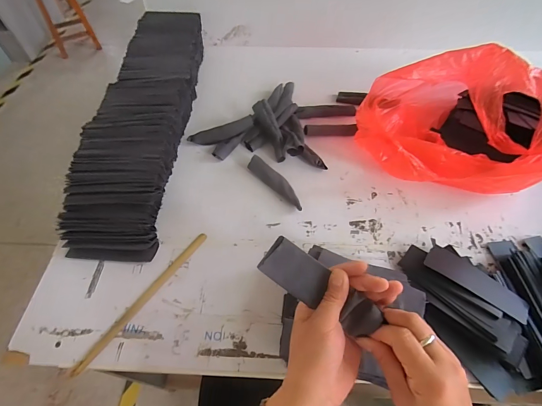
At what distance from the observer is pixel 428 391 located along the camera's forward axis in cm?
24.5

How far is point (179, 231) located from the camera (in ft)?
1.826

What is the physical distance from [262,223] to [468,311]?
350 mm

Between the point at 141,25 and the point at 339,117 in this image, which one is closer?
the point at 339,117

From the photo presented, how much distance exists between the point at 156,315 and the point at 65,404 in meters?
0.943

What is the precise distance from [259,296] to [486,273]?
0.368 m

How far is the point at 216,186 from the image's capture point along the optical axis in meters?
0.608

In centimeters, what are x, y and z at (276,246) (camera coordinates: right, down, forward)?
(0.6, 4.6, 32.8)

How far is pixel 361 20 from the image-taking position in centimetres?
90.6

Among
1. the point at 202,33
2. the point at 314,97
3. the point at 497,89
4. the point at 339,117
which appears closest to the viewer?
the point at 497,89

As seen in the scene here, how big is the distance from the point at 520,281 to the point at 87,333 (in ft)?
2.198

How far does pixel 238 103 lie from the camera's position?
78.6 cm

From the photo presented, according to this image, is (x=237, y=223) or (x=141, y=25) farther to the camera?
(x=141, y=25)

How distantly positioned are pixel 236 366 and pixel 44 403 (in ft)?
3.504

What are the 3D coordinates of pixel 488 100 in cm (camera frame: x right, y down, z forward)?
(38.2, -18.0, 53.8)

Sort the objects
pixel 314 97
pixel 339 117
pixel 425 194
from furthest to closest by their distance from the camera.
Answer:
pixel 314 97, pixel 339 117, pixel 425 194

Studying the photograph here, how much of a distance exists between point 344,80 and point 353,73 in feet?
0.144

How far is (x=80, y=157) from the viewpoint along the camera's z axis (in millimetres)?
534

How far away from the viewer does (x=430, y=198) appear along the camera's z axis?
604mm

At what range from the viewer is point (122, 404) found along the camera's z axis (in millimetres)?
1059

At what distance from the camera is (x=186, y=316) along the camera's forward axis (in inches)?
18.61

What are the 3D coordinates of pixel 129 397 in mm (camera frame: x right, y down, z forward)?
(-494, 680, 1068)

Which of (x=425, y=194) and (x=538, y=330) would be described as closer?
(x=538, y=330)
